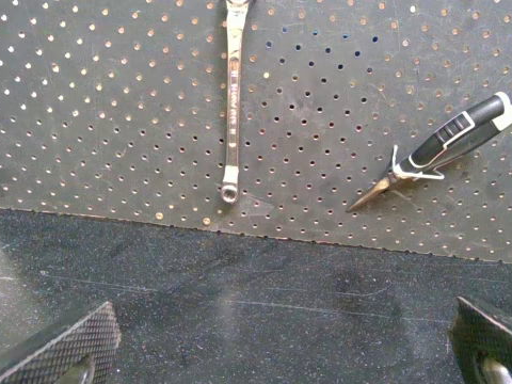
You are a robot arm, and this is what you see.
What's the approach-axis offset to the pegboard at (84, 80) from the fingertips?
Looks like 25.1 cm.
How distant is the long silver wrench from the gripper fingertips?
That's about 25.1 cm.
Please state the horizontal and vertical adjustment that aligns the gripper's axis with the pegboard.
Roughly 19.4 cm to the left and 2.5 cm up.
